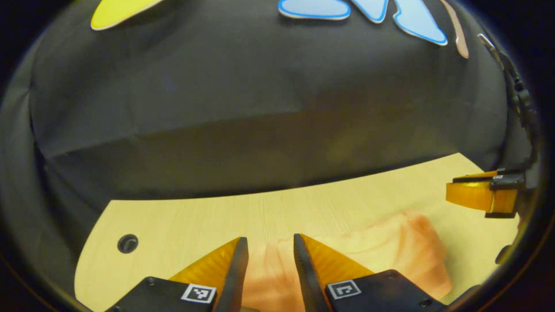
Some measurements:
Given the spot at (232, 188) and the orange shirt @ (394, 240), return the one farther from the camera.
the spot at (232, 188)
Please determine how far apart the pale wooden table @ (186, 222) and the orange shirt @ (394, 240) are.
36.3 centimetres
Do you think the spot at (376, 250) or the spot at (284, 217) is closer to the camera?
the spot at (376, 250)
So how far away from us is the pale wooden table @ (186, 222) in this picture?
29.1 centimetres
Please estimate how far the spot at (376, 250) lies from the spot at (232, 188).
29.9 centimetres
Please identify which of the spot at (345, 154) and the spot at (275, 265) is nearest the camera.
the spot at (275, 265)
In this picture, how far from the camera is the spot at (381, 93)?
30.0 centimetres
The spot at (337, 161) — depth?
36.4 centimetres
